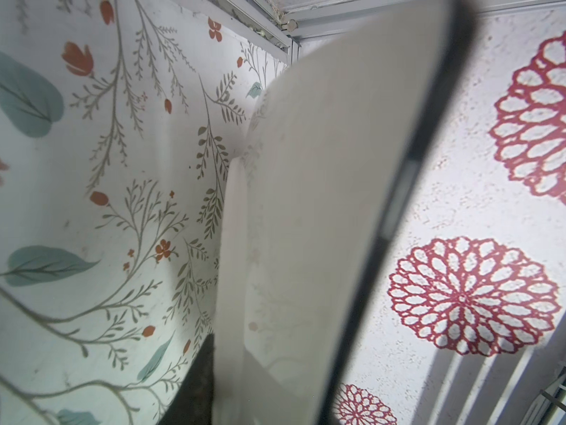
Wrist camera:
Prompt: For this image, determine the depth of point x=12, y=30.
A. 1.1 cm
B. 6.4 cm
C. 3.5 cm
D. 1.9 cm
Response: B.

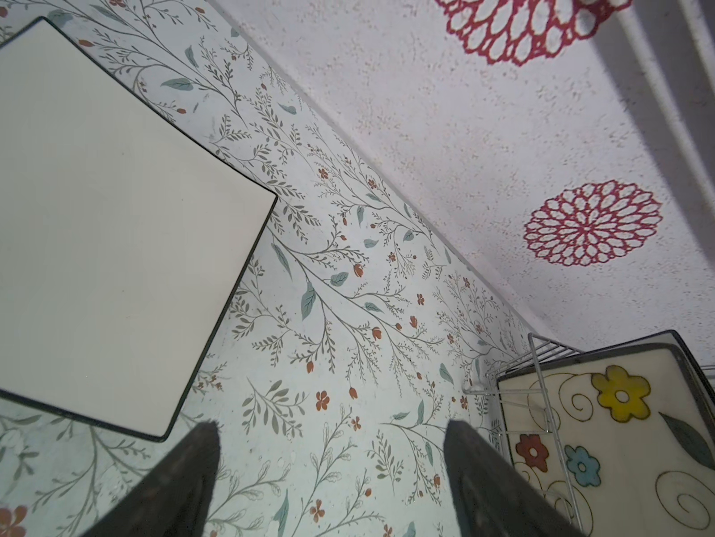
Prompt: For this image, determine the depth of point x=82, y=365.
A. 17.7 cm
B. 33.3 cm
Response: A.

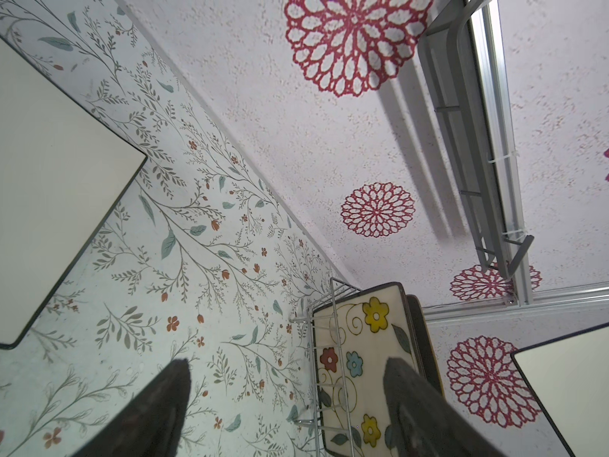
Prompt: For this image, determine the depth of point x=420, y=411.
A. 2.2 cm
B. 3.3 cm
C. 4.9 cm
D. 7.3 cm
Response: D.

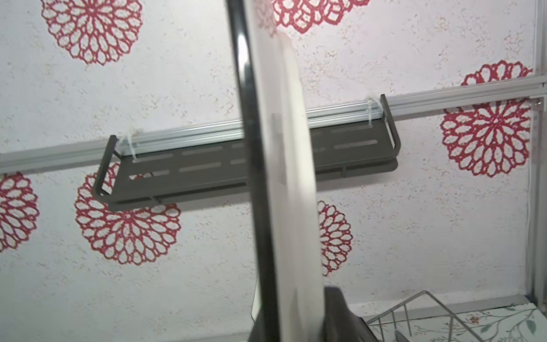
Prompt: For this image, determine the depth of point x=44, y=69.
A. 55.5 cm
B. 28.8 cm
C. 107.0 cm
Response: A.

